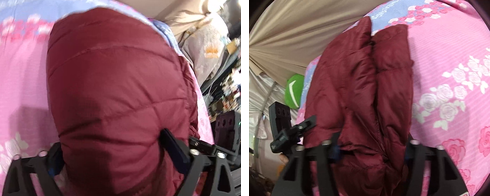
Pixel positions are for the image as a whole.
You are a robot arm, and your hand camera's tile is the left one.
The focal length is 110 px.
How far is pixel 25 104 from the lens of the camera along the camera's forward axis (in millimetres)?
102

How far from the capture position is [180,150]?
6.7 cm

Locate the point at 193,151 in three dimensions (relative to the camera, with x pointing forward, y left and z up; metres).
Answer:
(0.063, -0.057, -0.041)

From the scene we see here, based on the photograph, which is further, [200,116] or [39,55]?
[200,116]

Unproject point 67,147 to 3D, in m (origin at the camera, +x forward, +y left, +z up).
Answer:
(0.066, 0.038, -0.036)

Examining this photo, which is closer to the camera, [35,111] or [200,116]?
[35,111]

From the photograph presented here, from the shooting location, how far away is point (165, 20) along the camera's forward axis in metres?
0.483

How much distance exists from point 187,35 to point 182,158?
75.1 cm

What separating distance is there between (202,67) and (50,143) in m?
0.736

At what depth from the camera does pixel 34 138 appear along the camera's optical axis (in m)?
0.094

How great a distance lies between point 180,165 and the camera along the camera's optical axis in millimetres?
61

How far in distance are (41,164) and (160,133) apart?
3.98 inches

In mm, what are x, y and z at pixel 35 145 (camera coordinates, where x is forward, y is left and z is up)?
(90, 102, -57)

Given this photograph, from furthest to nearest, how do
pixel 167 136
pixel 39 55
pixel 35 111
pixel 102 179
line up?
1. pixel 39 55
2. pixel 35 111
3. pixel 167 136
4. pixel 102 179

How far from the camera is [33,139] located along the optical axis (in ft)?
0.301

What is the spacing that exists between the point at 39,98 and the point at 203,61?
742mm

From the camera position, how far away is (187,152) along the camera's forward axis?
0.207ft

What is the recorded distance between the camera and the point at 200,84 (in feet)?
1.776

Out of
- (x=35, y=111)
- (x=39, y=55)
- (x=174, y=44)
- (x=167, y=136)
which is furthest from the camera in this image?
(x=174, y=44)

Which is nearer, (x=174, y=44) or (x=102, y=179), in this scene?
(x=102, y=179)

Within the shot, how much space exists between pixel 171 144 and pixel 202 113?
1.575 ft

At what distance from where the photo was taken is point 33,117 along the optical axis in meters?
0.104
